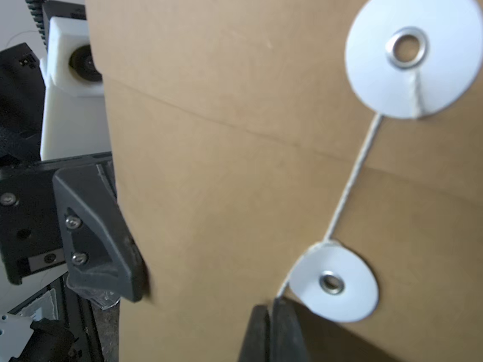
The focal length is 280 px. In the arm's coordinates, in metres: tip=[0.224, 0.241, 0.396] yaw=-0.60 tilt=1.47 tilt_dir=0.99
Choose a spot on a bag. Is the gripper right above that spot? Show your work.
Bag: pixel (219, 123)
Spot straight below the gripper: (274, 317)
Gap right in the picture: about -0.001 m
Gap up in the picture: about 0.017 m
Picture right, in the arm's axes = (cos(yaw), sin(yaw)) = (cos(-0.60), sin(-0.60)) = (0.825, -0.565)
Picture up, in the arm's axes = (-sin(yaw), cos(yaw)) = (0.565, 0.825)
Move = gap right * picture right + gap up * picture up = -0.001 * (0.825, -0.565) + 0.017 * (0.565, 0.825) = (0.009, 0.015) m
Target = tip + move = (0.224, 0.241) + (0.009, 0.015) = (0.233, 0.256) m
Length of the move = sqrt(0.009^2 + 0.015^2) = 0.017 m
Lined up (within 0.02 m)? 0.017 < 0.02, so yes
